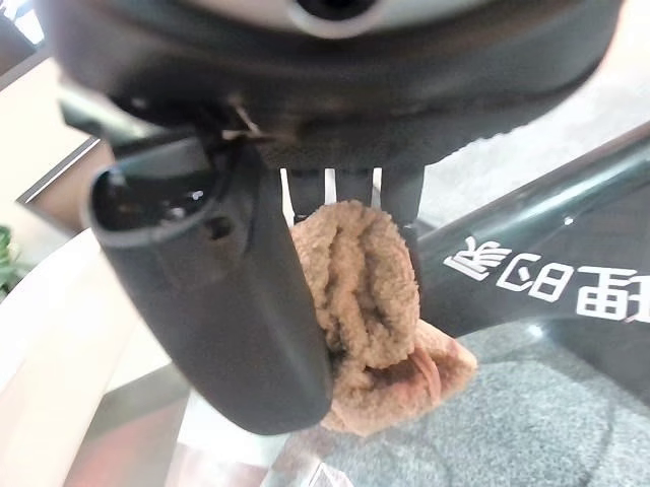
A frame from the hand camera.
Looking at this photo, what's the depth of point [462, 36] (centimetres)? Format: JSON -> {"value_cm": 4.3}
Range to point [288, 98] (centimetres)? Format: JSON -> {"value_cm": 5.1}
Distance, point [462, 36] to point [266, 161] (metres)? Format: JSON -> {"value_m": 0.042}
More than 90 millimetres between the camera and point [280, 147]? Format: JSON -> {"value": false}
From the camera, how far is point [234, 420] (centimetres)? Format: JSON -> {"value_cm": 8.0}
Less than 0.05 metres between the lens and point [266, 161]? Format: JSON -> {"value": false}
